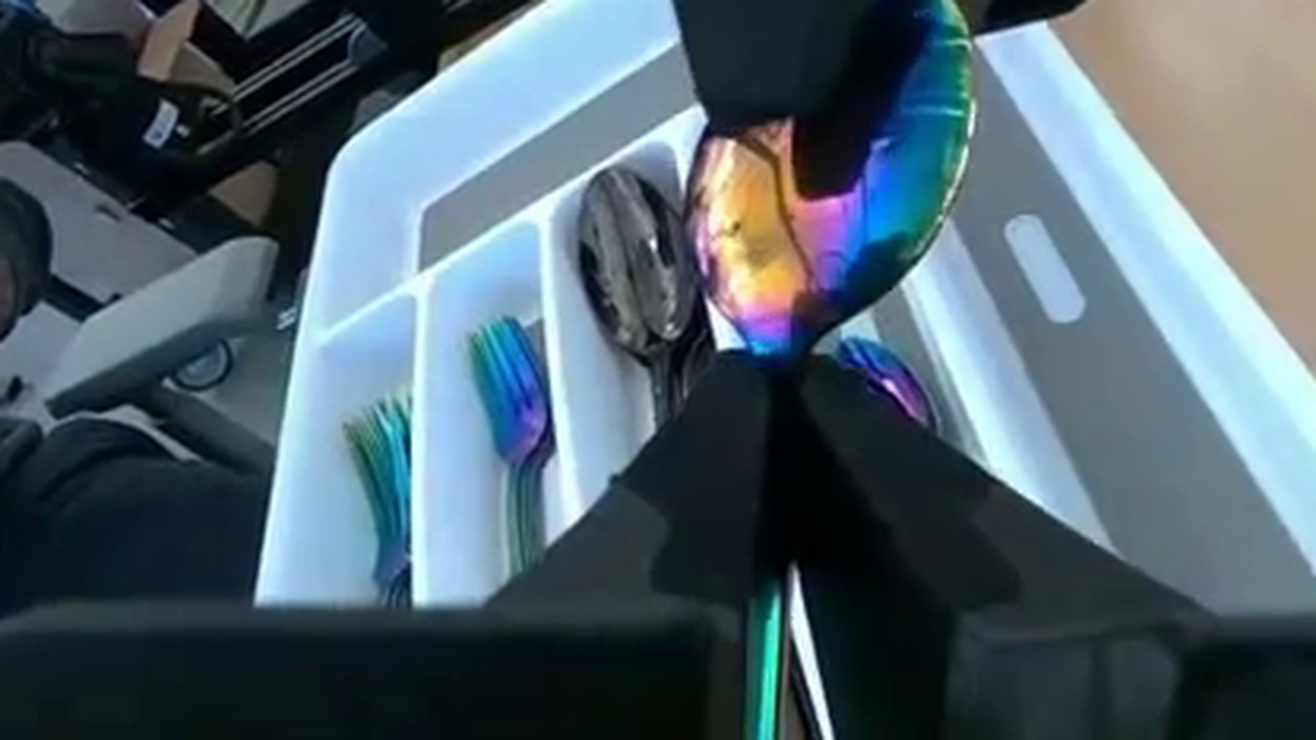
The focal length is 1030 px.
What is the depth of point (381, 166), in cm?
44.9
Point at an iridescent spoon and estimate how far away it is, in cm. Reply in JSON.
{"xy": [820, 191], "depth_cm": 9.9}
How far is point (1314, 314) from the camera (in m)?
0.251
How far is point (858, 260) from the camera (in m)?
0.097
